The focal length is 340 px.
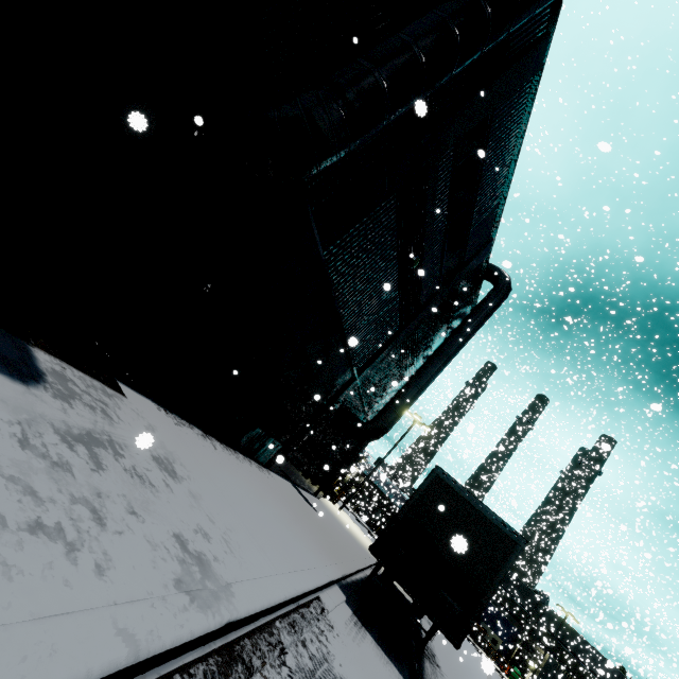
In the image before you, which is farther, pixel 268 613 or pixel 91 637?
pixel 268 613

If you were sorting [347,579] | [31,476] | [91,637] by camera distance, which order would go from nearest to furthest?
[91,637]
[31,476]
[347,579]

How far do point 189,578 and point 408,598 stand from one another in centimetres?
2307

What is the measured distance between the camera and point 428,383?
54.5 feet

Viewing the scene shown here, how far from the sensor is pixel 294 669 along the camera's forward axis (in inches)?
155

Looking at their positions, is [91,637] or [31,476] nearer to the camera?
[91,637]

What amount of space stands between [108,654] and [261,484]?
7.99 m

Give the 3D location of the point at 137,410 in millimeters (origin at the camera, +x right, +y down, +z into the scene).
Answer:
(-3404, 1188, 5719)

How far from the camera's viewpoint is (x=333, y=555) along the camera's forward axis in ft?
32.8

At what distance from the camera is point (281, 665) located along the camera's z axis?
151 inches

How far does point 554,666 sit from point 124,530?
54.9 meters

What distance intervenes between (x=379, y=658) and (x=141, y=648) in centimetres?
701

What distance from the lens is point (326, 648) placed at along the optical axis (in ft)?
17.0

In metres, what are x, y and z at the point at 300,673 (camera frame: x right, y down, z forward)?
(-0.46, 3.95, 4.02)

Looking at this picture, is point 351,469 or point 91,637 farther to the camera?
point 351,469

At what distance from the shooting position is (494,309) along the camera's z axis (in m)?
18.2

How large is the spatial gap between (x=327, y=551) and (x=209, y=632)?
25.4 ft

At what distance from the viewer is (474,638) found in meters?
42.3

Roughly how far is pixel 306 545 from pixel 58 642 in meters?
7.22

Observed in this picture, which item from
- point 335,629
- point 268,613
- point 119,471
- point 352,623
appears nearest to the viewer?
point 119,471

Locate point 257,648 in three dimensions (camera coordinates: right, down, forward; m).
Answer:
(-0.85, 3.20, 3.52)

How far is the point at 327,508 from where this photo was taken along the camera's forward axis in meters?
19.8

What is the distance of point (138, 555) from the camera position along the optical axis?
280 cm
